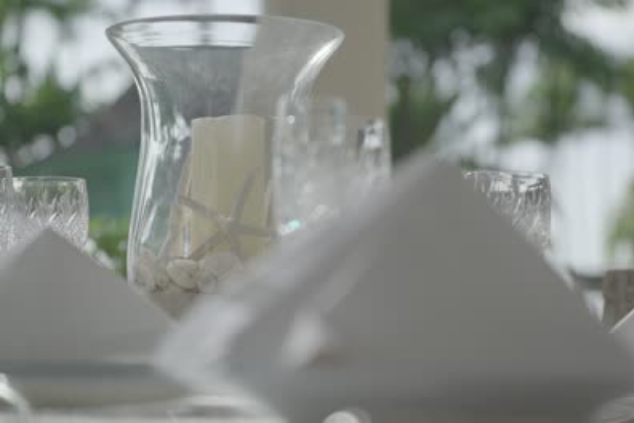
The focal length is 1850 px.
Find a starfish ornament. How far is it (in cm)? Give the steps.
Position in the image: (228, 223)
Opposite edges: (188, 257), (268, 201)
Apparent size = √((268 - 188)² + (257 - 201)²) = 98 px
Real size ≈ 9.2 cm
Distance = focal length · real size / apparent size = 1850 · 9.2 / 98 = 173.7 cm
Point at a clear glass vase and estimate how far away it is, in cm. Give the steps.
Position in the image: (210, 140)
Opposite edges: (168, 313), (239, 18)
Apparent size = √((239 - 168)² + (313 - 18)²) = 303 px
Real size ≈ 29.0 cm
Distance = focal length · real size / apparent size = 1850 · 29.0 / 303 = 177.1 cm
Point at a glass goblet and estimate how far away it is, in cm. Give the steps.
Position in the image: (519, 201)
Opposite edges: (474, 170), (549, 228)
Apparent size = √((549 - 474)² + (228 - 170)²) = 95 px
Real size ≈ 9.3 cm
Distance = focal length · real size / apparent size = 1850 · 9.3 / 95 = 181.1 cm
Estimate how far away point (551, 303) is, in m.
1.255
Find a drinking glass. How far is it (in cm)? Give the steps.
Position in the image: (325, 161)
Opposite edges: (277, 225), (361, 117)
Apparent size = √((361 - 277)² + (225 - 117)²) = 137 px
Real size ≈ 10.7 cm
Distance = focal length · real size / apparent size = 1850 · 10.7 / 137 = 144.5 cm
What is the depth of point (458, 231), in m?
1.280
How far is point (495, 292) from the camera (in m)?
1.248
